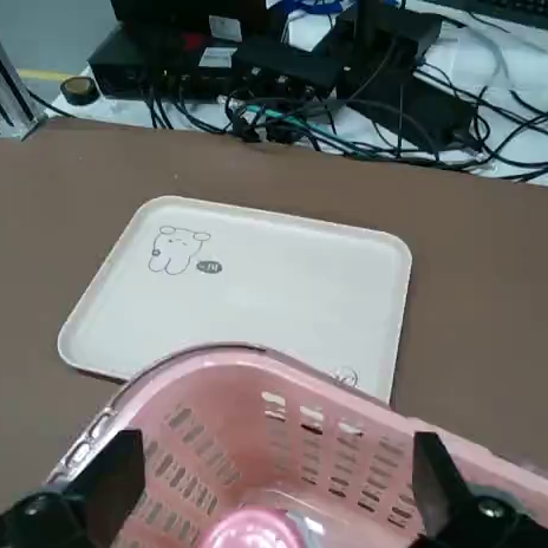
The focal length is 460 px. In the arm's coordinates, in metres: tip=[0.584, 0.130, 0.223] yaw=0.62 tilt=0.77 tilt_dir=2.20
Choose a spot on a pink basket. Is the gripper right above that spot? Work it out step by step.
Pink basket: at (245, 425)
Going straight down, the gripper lands at: (301, 540)
Error right in the picture ≈ -0.030 m
Error up in the picture ≈ 0.045 m
Picture right, in the arm's axes = (cos(yaw), sin(yaw)) = (cos(0.62), sin(0.62)) = (0.814, 0.581)
Picture up, in the arm's axes = (-sin(yaw), cos(yaw)) = (-0.581, 0.814)
Move = error right * picture right + error up * picture up = -0.030 * (0.814, 0.581) + 0.045 * (-0.581, 0.814) = (-0.051, 0.019) m
New position = tip + move = (0.584, 0.130) + (-0.051, 0.019) = (0.533, 0.149) m
Length of the move = sqrt((-0.051)^2 + 0.019^2) = 0.054 m
Lined up (within 0.02 m)? 0.054 >= 0.02, so no
